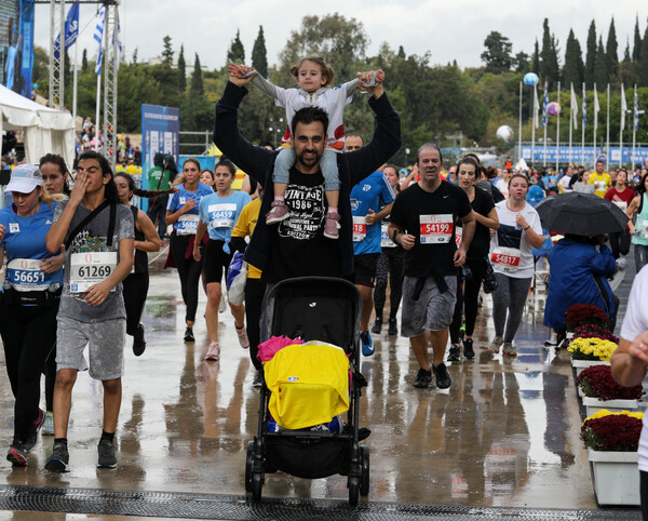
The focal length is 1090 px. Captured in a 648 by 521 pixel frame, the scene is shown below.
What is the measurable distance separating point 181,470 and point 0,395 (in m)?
2.72

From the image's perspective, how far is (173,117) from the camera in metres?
32.8

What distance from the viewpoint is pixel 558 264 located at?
10.5 m

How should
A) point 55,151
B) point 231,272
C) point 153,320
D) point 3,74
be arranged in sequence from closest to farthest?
point 231,272, point 153,320, point 55,151, point 3,74

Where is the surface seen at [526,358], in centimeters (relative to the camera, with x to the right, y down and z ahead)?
(204, 98, 1093)

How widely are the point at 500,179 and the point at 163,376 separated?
17.1 meters

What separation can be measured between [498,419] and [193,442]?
2.32m

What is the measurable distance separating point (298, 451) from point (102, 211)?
1988 mm

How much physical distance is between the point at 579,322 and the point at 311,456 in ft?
14.2

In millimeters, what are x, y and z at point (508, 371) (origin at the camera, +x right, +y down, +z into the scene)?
(1725, 1037, 10172)

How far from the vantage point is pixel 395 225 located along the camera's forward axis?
924cm

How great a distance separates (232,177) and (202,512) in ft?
18.7

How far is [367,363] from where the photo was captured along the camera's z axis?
34.4 ft

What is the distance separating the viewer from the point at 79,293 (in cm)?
638

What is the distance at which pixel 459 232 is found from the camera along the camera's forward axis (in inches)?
424

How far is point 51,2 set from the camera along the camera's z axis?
27.6 meters

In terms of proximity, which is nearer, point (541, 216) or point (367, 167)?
point (367, 167)

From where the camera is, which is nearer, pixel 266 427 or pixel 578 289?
pixel 266 427

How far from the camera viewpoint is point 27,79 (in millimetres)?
28469

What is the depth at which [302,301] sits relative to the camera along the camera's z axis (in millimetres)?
6207

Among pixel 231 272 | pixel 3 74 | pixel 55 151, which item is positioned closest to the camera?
pixel 231 272

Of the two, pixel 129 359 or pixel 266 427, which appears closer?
pixel 266 427

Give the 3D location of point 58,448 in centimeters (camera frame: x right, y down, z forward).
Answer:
(-155, 110, 636)
